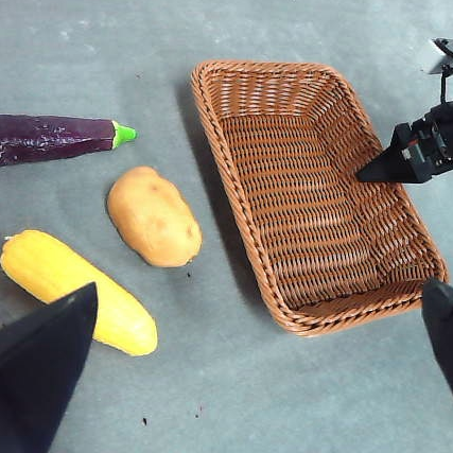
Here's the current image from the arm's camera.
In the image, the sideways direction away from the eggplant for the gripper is right.
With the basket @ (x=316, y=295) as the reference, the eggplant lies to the left in the picture.
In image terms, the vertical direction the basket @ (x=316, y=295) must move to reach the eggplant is up.
